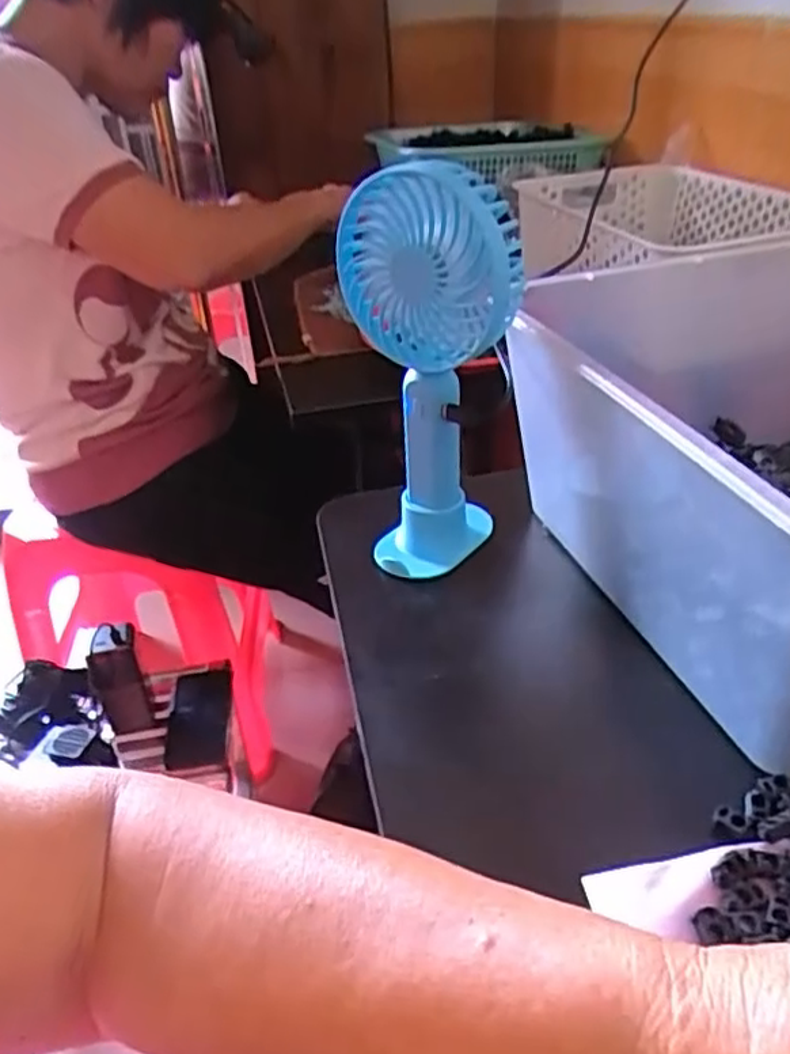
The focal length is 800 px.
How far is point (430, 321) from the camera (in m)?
0.407
